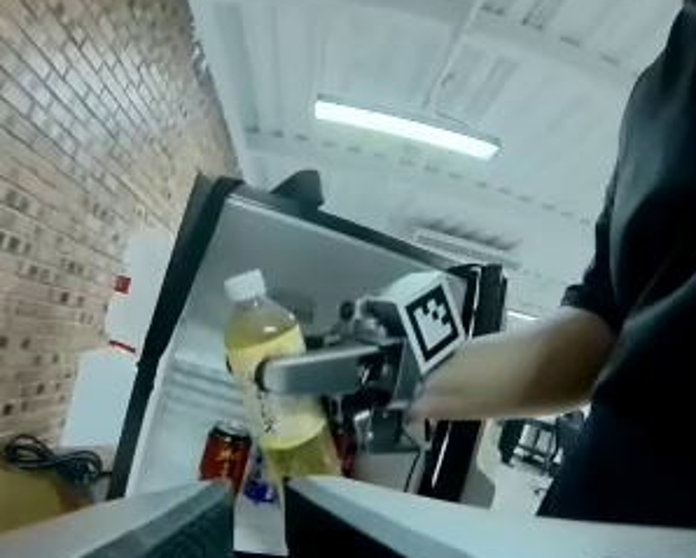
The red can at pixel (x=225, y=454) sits 44 cm from the camera.
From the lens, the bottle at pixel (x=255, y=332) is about 25 cm away.
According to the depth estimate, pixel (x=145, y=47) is 122 cm from the camera.
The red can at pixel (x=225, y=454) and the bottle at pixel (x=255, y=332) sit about 30 cm from each other.
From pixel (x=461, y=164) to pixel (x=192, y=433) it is 371 cm.
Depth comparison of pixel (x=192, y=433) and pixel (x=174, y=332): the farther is pixel (x=192, y=433).
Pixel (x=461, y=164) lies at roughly 363 cm from the camera.
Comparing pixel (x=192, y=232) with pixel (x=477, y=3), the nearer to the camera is pixel (x=192, y=232).
